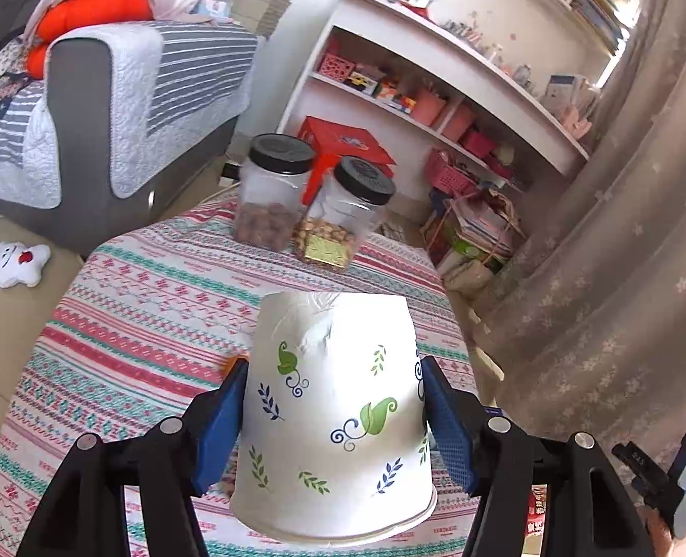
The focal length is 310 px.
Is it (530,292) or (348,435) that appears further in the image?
(530,292)

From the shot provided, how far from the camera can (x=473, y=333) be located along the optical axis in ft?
3.27

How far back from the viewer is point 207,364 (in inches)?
12.18

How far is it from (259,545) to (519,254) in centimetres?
106.4

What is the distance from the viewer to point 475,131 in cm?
102.1

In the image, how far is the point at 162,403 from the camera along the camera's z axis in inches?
10.03

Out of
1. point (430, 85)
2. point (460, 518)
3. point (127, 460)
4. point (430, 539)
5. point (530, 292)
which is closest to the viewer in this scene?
point (127, 460)

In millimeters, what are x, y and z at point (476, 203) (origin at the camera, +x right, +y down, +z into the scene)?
(482, -271, 1032)

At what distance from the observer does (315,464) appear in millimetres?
84

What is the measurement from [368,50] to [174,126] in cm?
73.6

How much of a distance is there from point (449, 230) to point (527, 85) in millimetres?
704

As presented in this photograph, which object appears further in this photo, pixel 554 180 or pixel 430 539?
pixel 554 180

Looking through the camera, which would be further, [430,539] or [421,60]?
[421,60]

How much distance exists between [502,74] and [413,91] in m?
0.45

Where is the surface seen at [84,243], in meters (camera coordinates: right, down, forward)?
(-0.558, -0.080, 0.499)

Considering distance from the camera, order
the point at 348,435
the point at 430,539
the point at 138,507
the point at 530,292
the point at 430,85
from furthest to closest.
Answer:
1. the point at 430,85
2. the point at 530,292
3. the point at 430,539
4. the point at 138,507
5. the point at 348,435

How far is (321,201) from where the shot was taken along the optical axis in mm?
433

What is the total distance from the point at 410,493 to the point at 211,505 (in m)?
0.23

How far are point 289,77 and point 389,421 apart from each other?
48.45 inches

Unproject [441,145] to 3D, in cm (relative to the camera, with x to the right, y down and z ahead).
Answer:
(42.4, -56.8, 120.1)

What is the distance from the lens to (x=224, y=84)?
68.2 centimetres

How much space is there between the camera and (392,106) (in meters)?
0.96

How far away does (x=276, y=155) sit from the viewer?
37.5cm
